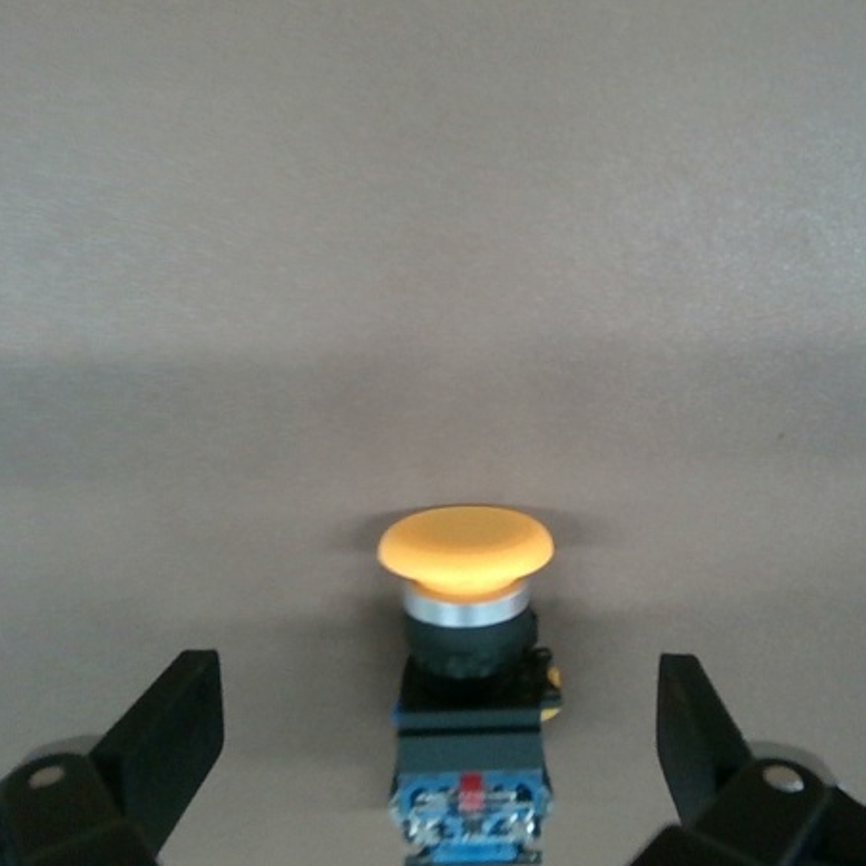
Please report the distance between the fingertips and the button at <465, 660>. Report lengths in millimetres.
11 millimetres.
